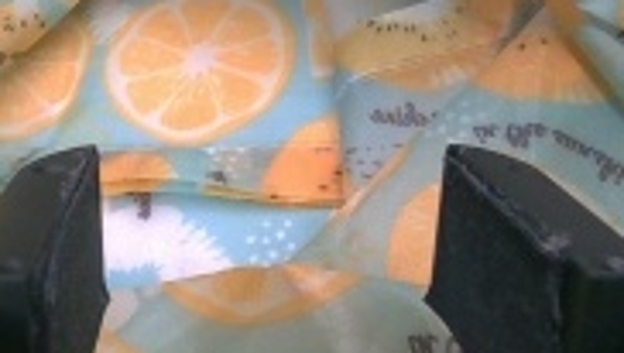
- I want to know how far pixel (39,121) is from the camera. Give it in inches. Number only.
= 7.5
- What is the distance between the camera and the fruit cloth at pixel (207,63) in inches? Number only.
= 7.5
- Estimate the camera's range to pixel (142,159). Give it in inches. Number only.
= 6.9
